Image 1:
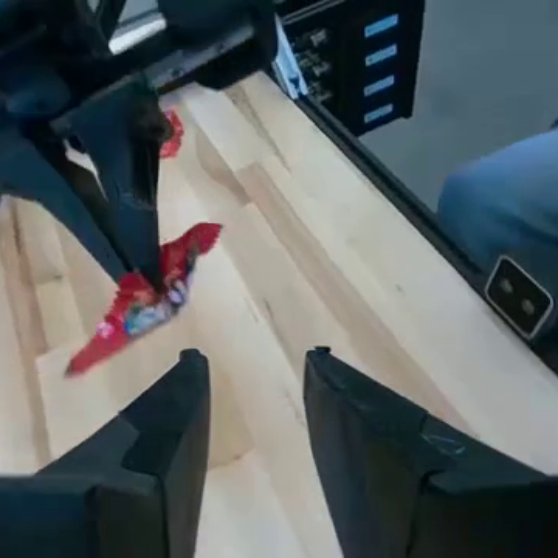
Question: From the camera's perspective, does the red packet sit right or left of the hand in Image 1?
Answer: left

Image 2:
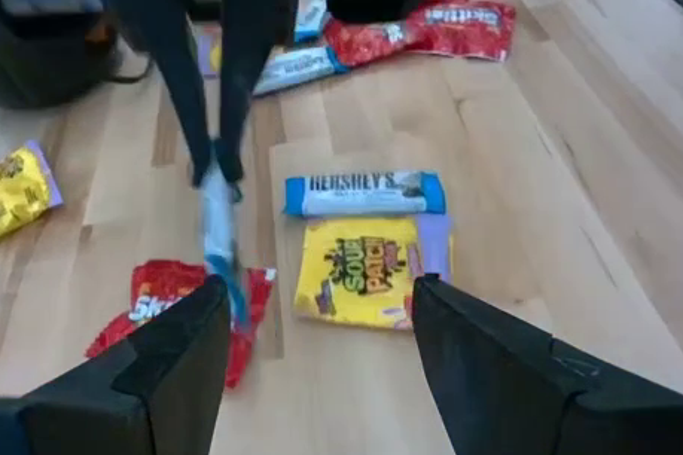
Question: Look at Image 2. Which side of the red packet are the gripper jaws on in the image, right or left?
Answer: left

